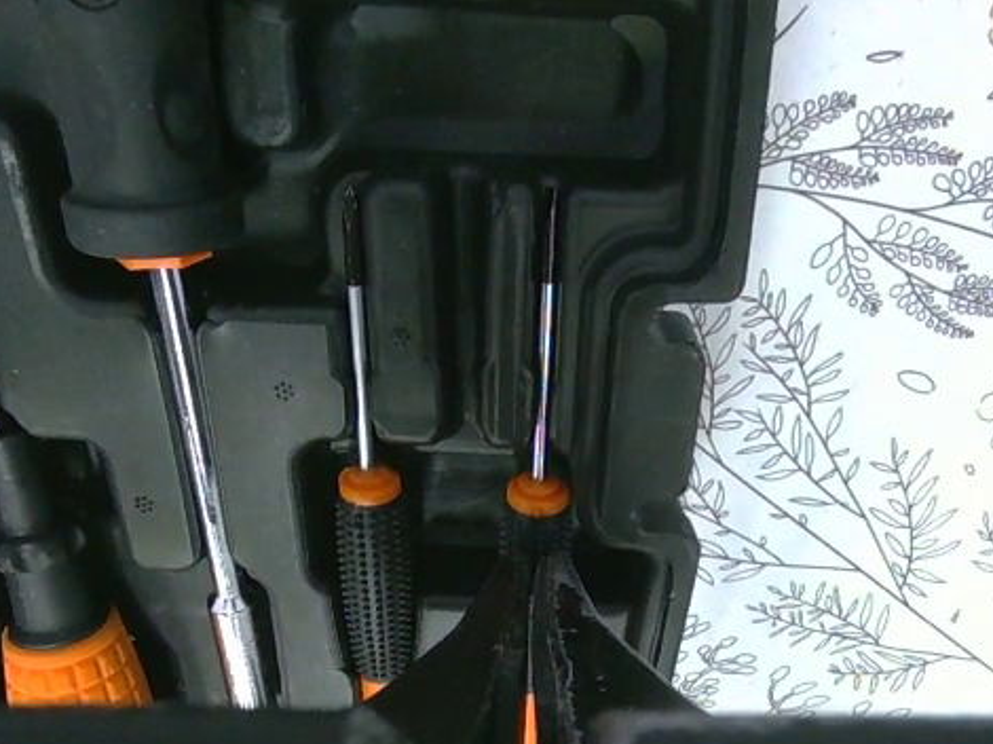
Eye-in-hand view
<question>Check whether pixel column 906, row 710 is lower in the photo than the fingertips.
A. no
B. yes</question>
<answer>B.</answer>
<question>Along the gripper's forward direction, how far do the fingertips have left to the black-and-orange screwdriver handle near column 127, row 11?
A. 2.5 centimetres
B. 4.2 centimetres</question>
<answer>A.</answer>
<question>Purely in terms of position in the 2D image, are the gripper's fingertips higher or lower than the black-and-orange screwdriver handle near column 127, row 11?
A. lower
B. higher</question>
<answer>A.</answer>
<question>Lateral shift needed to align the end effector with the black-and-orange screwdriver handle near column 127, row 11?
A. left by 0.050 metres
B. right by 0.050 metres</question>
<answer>A.</answer>
